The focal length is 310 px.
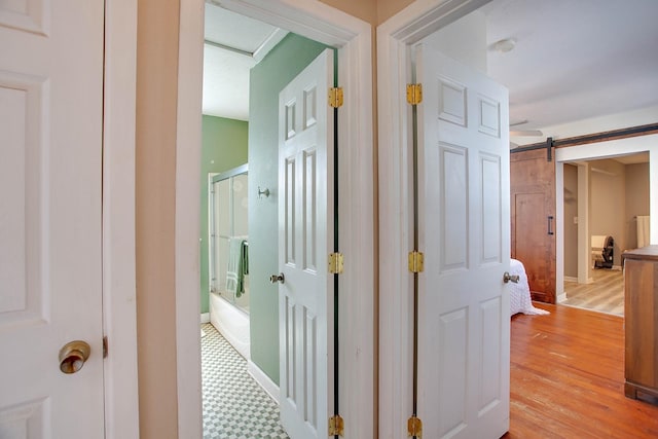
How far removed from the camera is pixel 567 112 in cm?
406

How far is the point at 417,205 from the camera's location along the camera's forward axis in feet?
4.44

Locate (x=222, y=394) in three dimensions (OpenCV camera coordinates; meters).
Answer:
(-0.76, 1.25, 2.26)

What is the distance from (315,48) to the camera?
5.75ft

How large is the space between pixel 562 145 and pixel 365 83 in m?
4.44

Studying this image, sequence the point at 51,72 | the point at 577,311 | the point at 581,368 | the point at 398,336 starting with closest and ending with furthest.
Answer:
1. the point at 51,72
2. the point at 398,336
3. the point at 581,368
4. the point at 577,311

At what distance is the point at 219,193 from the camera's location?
3.83m

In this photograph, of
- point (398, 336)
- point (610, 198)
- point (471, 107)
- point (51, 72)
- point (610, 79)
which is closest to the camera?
point (51, 72)

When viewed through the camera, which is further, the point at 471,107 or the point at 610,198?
the point at 610,198

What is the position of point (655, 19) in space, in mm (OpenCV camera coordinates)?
(2202, -1352, 2121)

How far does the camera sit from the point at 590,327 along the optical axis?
11.6 ft

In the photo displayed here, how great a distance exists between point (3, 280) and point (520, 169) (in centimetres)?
557

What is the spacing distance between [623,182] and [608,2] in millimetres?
7194

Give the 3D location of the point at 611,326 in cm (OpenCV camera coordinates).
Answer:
(318, 121, 354)

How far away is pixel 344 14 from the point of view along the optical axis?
4.16 ft

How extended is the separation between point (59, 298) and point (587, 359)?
3.69 meters

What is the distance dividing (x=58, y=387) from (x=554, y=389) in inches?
113

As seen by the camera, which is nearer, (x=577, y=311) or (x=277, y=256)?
(x=277, y=256)

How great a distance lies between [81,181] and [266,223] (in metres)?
1.51

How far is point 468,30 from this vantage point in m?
1.83

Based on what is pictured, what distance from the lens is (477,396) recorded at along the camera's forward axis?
5.25ft

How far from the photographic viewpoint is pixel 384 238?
1.34 metres

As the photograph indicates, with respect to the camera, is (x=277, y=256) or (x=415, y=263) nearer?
(x=415, y=263)
